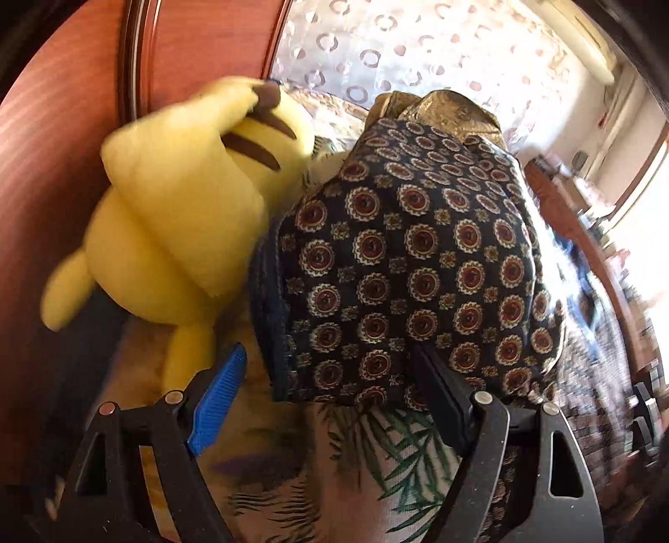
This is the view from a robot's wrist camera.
Q1. Estimate depth: the yellow plush toy located at (176, 217). [meters] Return JSON.
A1. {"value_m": 0.172}

Q2. Estimate depth: the point at (264, 138). [meters] Return JSON.
A2. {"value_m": 0.268}

Q3. Estimate depth: the shirt located at (418, 259). [meters] Return JSON.
A3. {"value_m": 0.101}

